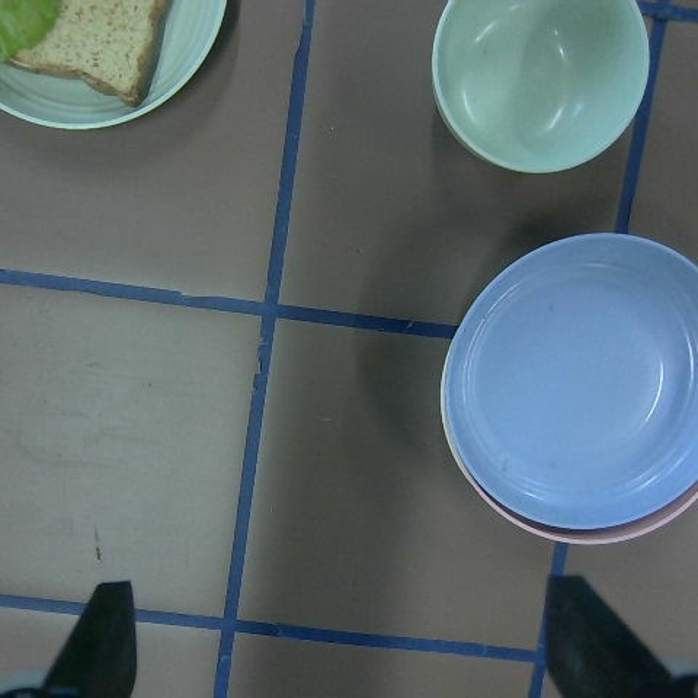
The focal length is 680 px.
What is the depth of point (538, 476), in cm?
49.2
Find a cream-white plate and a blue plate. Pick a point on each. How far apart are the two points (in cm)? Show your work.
Cream-white plate: pixel (57, 102), depth: about 45.7 cm
Blue plate: pixel (591, 386), depth: about 48.8 cm
Gap in the image plane: about 41.9 cm
Depth gap = 48.8 - 45.7 = 3.1 cm
Total distance = sqrt(gap in the image plane^2 + depth gap^2) = sqrt(41.9^2 + 3.1^2) = 42.0 cm
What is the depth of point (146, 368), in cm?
49.3
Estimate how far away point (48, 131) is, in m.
0.47
